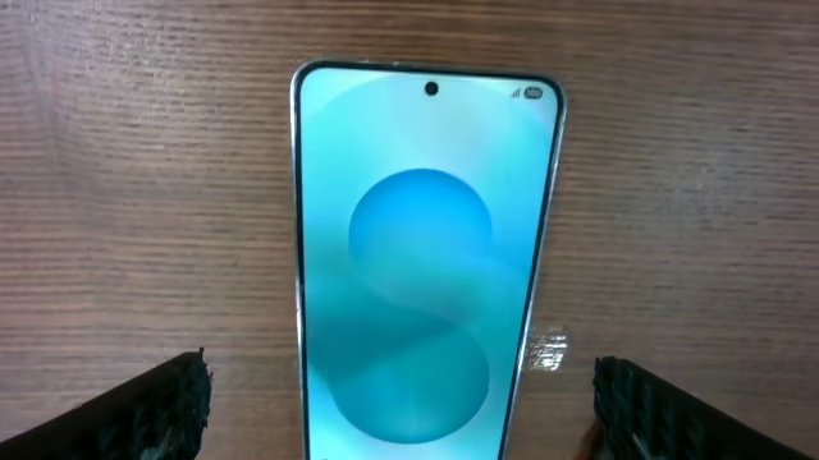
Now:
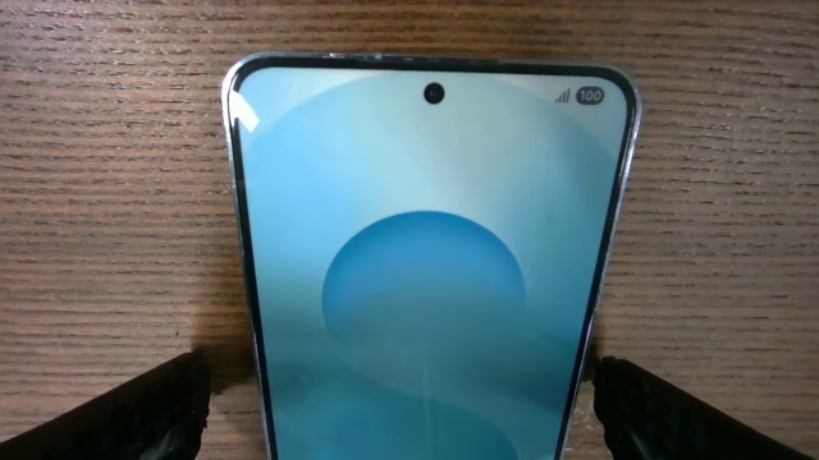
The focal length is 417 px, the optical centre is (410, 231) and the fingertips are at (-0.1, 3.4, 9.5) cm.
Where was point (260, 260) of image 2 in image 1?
[307, 203]
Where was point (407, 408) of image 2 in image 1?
[408, 320]
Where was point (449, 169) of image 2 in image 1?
[440, 140]
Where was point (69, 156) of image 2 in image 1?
[171, 126]
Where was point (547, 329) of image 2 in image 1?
[507, 259]
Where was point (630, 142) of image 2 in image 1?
[560, 125]
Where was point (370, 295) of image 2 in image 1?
[383, 232]
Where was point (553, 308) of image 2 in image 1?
[511, 244]
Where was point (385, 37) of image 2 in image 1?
[400, 51]
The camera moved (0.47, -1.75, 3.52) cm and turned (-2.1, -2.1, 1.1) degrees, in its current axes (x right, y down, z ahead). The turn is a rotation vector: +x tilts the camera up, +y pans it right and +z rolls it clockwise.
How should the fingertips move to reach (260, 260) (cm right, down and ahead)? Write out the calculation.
Same point in image 1: (307, 203)
Lens distortion: small
With the camera's turn undone = (307, 203) rotated by (2.1, 2.1, -1.1) degrees = (322, 190)
Shift in y = 190 − 260 = -70 px
Pixels from centre = 190 − 231 = -41 px
Depth = (focal length × move down − pixels from centre × move ahead) / shift = (417 × (-1.75) − (-41) × 3.52) / (-70) = (-729.75 − (-144.32)) / (-70) = -585.43 / (-70) = 8.4 cm
Right of the camera = (x − centre x) × depth / focal length = (260 − 410) × 8.4 / 417 = -3.0 cm
Down from the camera = (y − centre y) × depth / focal length = (260 − 231) × 8.4 / 417 = 0.6 cm
Offset = (right, down, depth) − fingertips = (-3.0, 0.6, 8.4) − (-0.1, 3.4, 9.5) = (-2.9, -2.8, -1.1) cm
Would closing now pinch that exact spot? no
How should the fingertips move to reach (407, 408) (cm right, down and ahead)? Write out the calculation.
Same point in image 1: (408, 320)
Lens distortion: small
With the camera's turn undone = (408, 320) rotated by (2.1, 2.1, -1.1) degrees = (425, 304)
Shift in y = 304 − 408 = -104 px
Pixels from centre = 304 − 231 = 73 px
Depth = (focal length × move down − pixels from centre × move ahead) / shift = (417 × (-1.75) − 73 × 3.52) / (-104) = (-729.75 − 256.96) / (-104) = -986.71 / (-104) = 9.5 cm
Right of the camera = (x − centre x) × depth / focal length = (407 − 410) × 9.5 / 417 = -0.1 cm
Down from the camera = (y − centre y) × depth / focal length = (408 − 231) × 9.5 / 417 = 4.0 cm
Offset = (right, down, depth) − fingertips = (-0.1, 4.0, 9.5) − (-0.1, 3.4, 9.5) = (0.0, 0.6, 0.0) cm
Would closing now pinch that exact spot? yes
